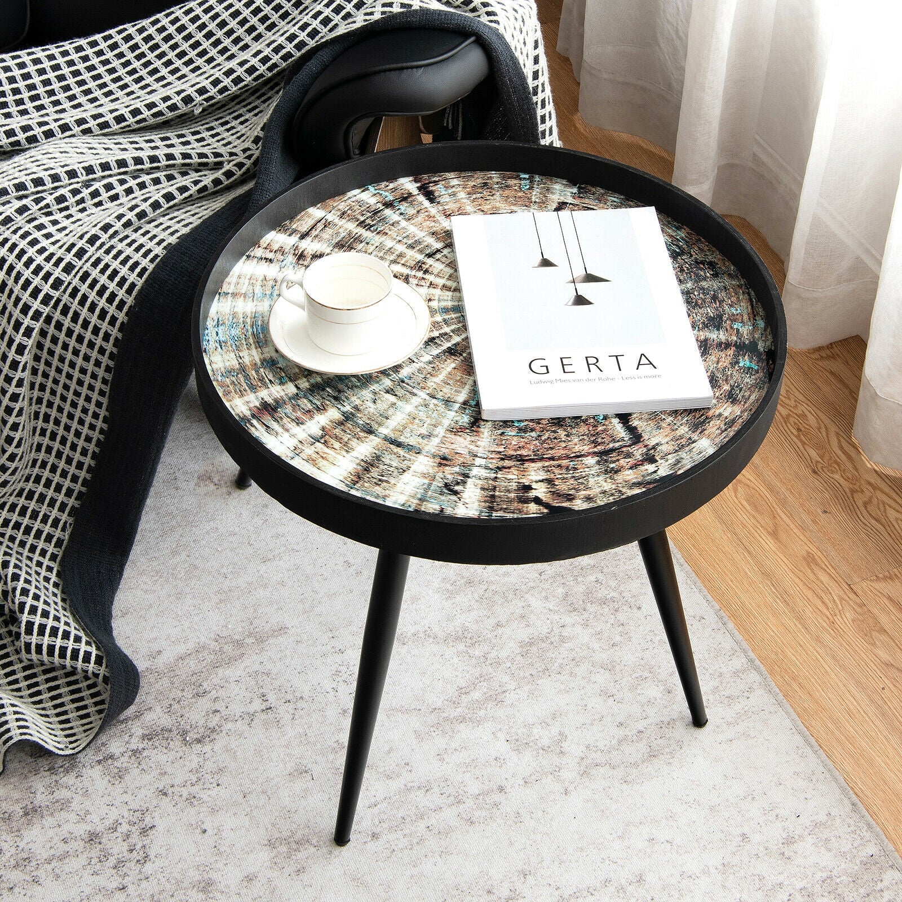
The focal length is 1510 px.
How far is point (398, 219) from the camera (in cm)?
153.2
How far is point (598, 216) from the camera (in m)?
1.51
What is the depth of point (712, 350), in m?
1.39
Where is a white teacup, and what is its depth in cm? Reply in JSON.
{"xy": [342, 300], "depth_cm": 137.4}
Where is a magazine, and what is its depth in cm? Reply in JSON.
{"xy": [575, 315], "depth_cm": 139.7}
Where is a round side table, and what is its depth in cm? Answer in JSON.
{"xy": [430, 407], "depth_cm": 134.6}
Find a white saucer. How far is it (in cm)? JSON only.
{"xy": [385, 353], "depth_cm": 137.0}
